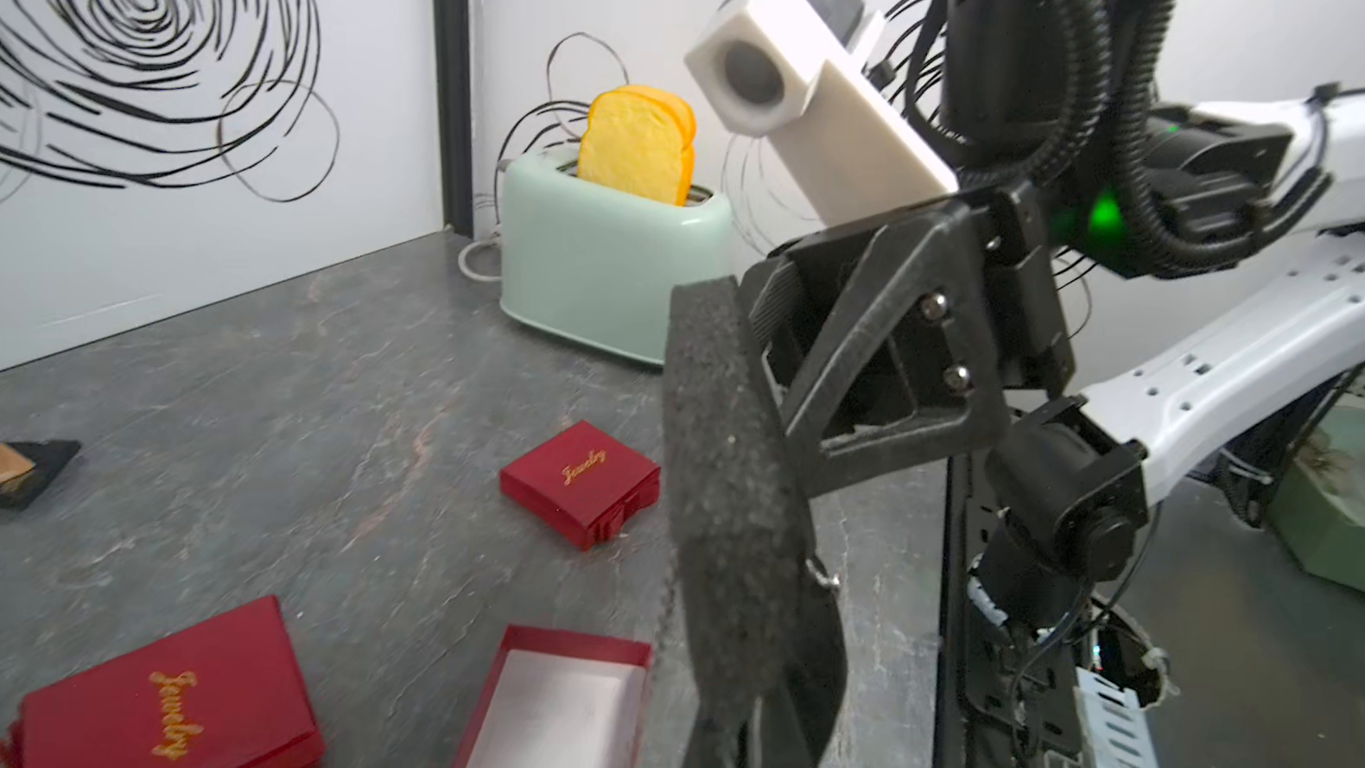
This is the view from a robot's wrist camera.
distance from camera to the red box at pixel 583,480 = 42.9 cm.
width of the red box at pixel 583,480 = 8.8 cm.
